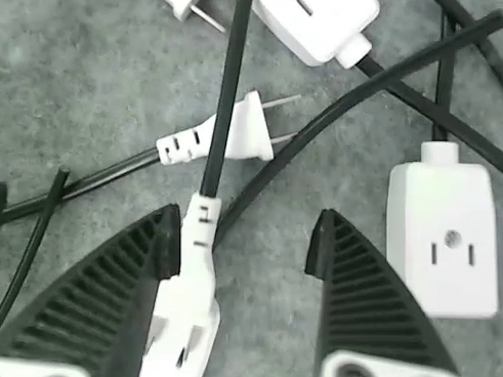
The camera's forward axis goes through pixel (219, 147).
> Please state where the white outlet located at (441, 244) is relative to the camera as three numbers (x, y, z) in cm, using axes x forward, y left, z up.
14.9, -7.2, -3.1
